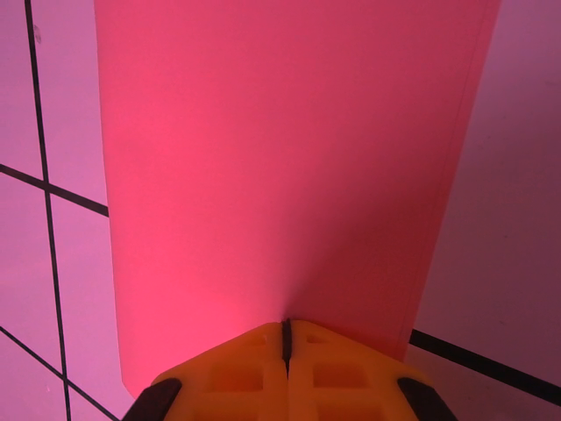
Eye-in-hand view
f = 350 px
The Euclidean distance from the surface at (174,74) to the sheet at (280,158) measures 4 cm.
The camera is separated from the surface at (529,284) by 6 cm.
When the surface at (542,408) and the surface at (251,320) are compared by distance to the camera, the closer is the surface at (542,408).
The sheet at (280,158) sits 8 cm from the camera.
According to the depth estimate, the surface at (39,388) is 19 cm from the camera.
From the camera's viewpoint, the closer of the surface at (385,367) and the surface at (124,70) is the surface at (385,367).
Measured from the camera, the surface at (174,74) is 9 cm away.
